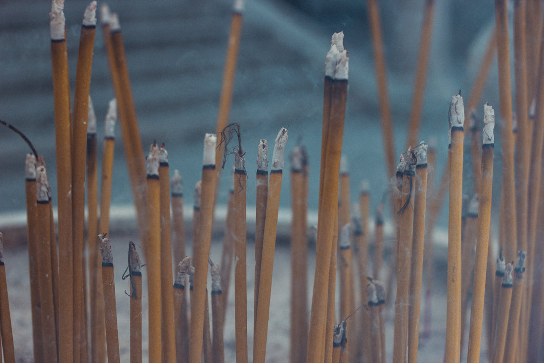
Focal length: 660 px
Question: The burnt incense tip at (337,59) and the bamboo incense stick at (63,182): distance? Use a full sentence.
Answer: From the burnt incense tip at (337,59) to the bamboo incense stick at (63,182) it is 94 millimetres.

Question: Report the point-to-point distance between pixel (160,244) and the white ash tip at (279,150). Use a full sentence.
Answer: The 3D distance between pixel (160,244) and the white ash tip at (279,150) comes to 48 millimetres.

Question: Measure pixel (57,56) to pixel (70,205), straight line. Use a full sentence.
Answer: The segment joining pixel (57,56) and pixel (70,205) has a length of 47 millimetres.

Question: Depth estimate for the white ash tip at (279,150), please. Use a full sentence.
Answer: Along the camera's viewing axis, the white ash tip at (279,150) is 204 millimetres out.

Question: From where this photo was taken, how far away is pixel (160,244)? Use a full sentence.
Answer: Along the camera's viewing axis, pixel (160,244) is 209 millimetres out.

